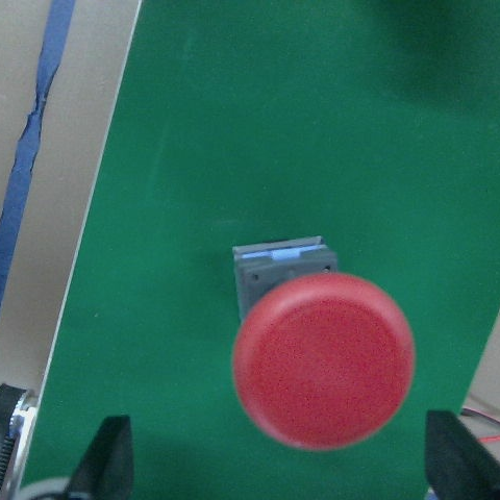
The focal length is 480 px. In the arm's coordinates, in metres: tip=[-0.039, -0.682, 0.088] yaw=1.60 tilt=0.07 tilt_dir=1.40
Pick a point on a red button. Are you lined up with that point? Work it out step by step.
Red button: at (324, 351)
Going straight down, the gripper lands at: (269, 403)
Offset right in the picture ≈ 0.008 m
Offset up in the picture ≈ 0.036 m
Picture right, in the arm's axes = (cos(yaw), sin(yaw)) = (cos(1.60), sin(1.60)) = (-0.029, 1.000)
Picture up, in the arm's axes = (-sin(yaw), cos(yaw)) = (-1.000, -0.029)
Move = offset right · picture right + offset up · picture up = 0.008 · (-0.029, 1.000) + 0.036 · (-1.000, -0.029) = (-0.036, 0.007) m
Goal = tip + move = (-0.039, -0.682) + (-0.036, 0.007) = (-0.075, -0.675) m
Distance to move = √((-0.036)² + 0.007²) = 0.037 m
Lined up (within 0.02 m)? 0.037 ≥ 0.02, so no
